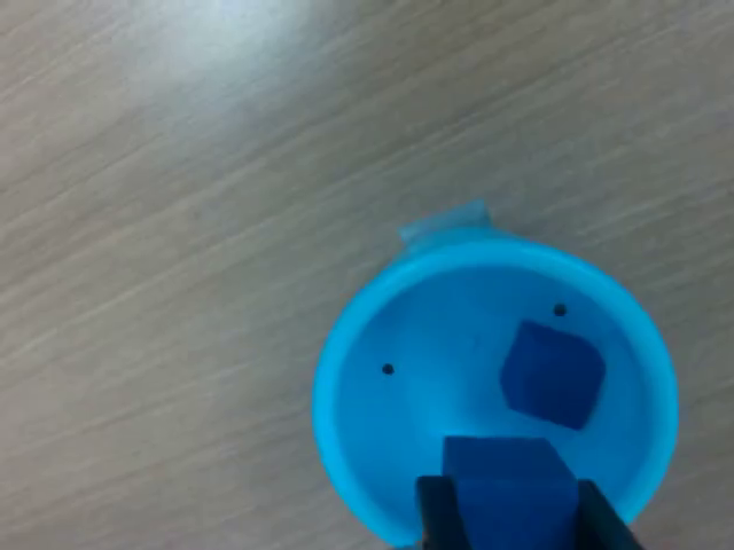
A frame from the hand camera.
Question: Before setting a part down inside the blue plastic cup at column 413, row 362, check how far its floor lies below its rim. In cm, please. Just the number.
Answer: 7.0

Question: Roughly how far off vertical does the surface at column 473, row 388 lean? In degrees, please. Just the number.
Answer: 89

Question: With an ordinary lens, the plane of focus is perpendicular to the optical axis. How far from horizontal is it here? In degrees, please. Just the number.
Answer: 14

